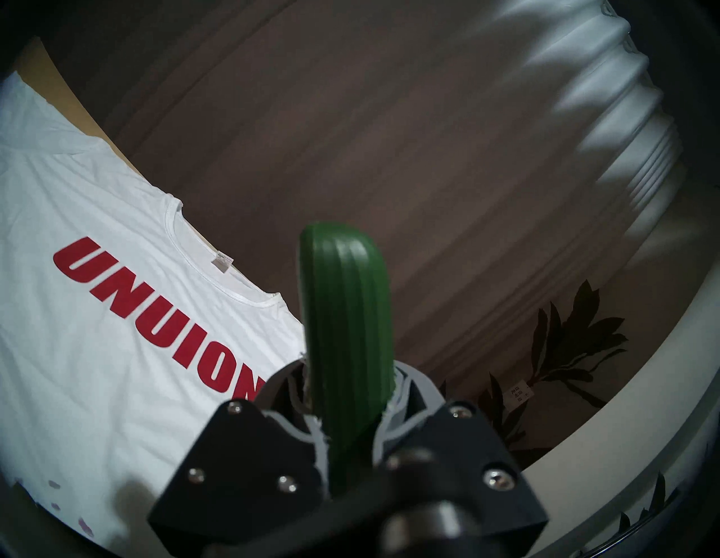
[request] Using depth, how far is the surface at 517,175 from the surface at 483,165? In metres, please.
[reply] About 0.161 metres.
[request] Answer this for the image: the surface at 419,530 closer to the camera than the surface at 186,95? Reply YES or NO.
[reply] YES
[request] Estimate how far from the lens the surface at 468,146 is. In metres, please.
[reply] The surface at 468,146 sits about 0.980 metres away.
